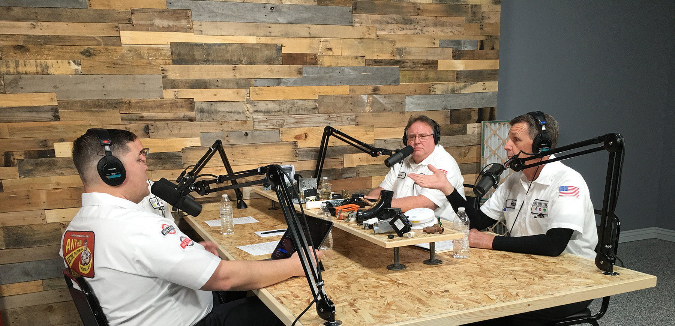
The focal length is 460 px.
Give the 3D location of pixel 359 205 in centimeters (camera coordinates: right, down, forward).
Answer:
(13, 26, 280)

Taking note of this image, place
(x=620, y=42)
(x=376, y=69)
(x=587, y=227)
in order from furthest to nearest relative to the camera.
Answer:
(x=620, y=42) → (x=376, y=69) → (x=587, y=227)

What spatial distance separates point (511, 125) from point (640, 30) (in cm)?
398

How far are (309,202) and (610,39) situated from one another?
4.27 metres

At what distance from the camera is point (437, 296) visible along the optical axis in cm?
177

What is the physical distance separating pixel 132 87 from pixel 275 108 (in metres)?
1.19

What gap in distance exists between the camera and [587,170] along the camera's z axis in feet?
17.2

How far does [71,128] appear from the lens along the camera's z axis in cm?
359

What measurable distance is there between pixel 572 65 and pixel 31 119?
5199 millimetres

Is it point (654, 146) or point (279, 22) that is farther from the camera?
point (654, 146)

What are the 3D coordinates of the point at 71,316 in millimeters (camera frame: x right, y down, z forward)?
(-2123, 1225, 3658)

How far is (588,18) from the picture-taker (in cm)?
506

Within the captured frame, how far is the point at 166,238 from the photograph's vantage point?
174cm

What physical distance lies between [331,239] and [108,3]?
265cm

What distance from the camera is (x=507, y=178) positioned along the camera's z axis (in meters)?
2.83

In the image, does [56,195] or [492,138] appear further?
[492,138]

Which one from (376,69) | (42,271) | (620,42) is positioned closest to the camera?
(42,271)

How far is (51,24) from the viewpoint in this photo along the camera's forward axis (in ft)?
11.5

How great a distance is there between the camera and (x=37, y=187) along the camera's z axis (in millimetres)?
3533

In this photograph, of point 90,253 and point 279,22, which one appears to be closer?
point 90,253

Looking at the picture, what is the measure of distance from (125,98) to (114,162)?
6.73ft

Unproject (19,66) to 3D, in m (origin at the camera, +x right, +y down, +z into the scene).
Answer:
(-2.38, -0.72, 3.44)

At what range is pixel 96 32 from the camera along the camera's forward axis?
360 cm
